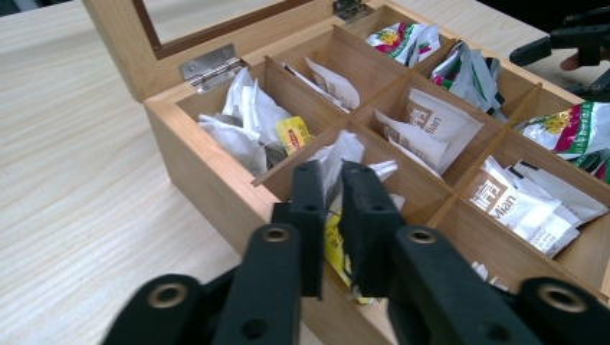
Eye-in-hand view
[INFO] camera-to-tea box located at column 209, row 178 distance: 16cm
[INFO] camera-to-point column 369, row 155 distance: 18cm
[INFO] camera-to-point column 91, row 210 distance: 21cm
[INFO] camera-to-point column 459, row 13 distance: 45cm
